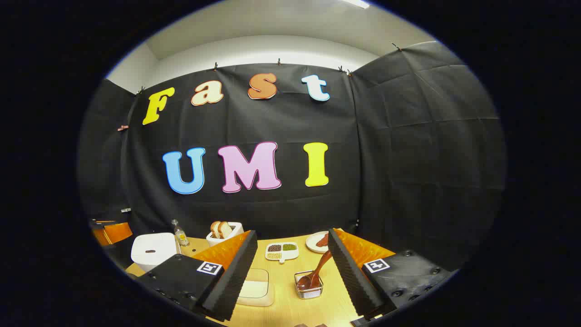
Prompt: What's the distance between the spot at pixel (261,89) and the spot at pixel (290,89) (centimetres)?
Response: 21.3 cm

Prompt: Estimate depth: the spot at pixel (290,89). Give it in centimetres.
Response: 90.3 cm

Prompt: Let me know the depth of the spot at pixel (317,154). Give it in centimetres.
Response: 91.7 cm

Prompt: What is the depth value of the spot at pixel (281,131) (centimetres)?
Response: 86.9 cm

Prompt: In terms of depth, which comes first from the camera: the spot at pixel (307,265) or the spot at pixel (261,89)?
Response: the spot at pixel (307,265)

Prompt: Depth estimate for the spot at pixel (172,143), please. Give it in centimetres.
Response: 67.5 cm

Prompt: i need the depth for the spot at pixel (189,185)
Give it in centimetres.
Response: 71.9 cm

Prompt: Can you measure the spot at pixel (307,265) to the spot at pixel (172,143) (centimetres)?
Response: 104.2 cm

